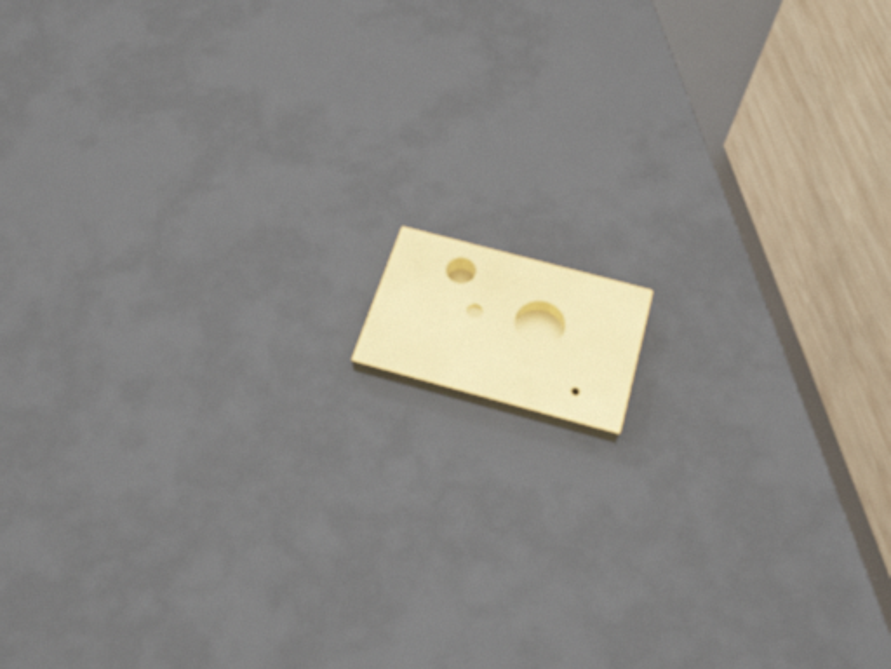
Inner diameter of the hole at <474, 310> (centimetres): 1.0
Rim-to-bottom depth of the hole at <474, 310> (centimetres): 0.4
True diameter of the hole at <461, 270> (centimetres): 1.9
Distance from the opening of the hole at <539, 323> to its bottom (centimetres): 1.1
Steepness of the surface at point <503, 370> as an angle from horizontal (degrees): 0
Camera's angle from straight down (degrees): 28
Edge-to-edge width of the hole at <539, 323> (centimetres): 3.0
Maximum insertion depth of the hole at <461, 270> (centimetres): 1.4
